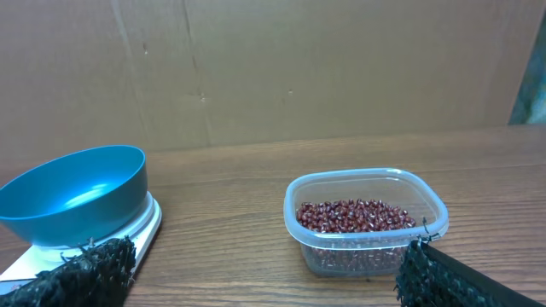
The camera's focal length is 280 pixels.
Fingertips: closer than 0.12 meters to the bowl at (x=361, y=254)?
No.
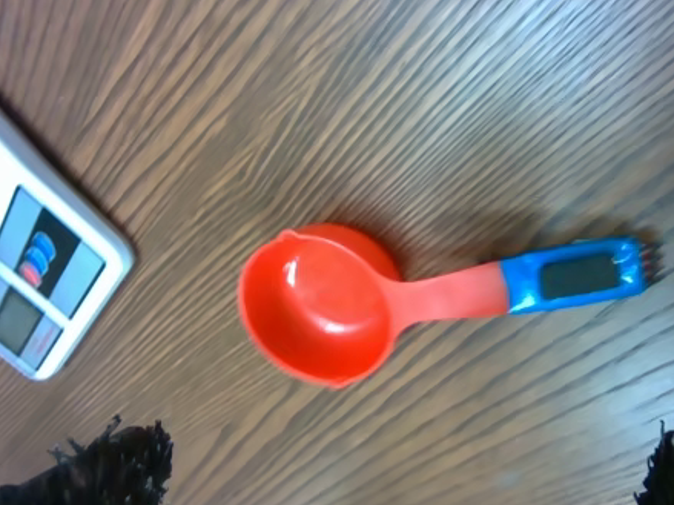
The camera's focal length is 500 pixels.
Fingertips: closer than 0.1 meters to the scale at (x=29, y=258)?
No.
